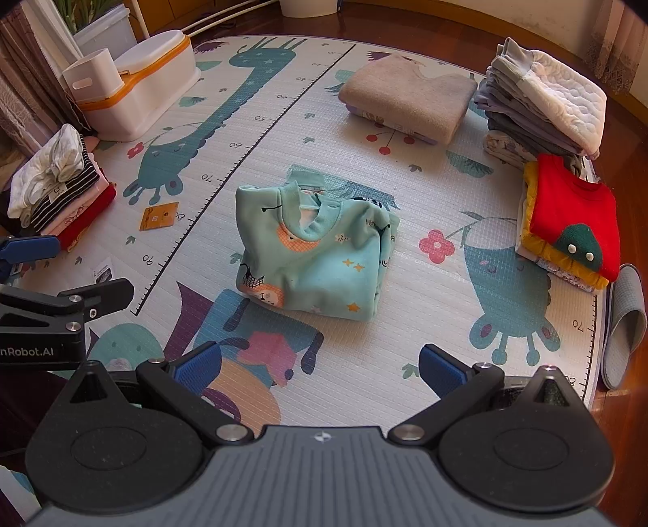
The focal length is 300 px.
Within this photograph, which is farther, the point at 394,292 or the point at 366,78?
the point at 366,78

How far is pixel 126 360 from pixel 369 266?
0.42 metres

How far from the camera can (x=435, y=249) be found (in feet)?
1.50

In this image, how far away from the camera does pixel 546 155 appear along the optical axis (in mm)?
399

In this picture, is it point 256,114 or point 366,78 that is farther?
point 256,114

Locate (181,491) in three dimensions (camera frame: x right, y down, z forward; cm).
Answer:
(-2.3, 3.6, 3.6)

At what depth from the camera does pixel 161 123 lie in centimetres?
69.2

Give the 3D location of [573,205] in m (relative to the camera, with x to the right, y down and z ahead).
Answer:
(0.416, -0.111, 0.353)

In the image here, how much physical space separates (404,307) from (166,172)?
57.0 centimetres

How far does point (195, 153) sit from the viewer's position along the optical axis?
1.997ft

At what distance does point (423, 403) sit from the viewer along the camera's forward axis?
1.191 feet

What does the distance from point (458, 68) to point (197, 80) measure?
842 mm

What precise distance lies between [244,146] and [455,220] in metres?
0.45

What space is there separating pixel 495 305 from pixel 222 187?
0.53 m

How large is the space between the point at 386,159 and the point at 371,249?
0.24 metres

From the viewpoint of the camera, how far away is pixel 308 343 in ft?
1.36

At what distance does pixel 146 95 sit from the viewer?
63.8cm

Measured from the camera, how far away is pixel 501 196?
0.49 metres

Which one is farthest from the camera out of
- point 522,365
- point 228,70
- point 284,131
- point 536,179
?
point 228,70

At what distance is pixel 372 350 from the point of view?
40.2 cm

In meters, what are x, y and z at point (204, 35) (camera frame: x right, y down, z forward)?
(-0.540, -1.116, 1.012)

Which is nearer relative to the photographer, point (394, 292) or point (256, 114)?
point (394, 292)

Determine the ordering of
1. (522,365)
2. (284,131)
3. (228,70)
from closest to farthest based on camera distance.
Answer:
1. (522,365)
2. (284,131)
3. (228,70)
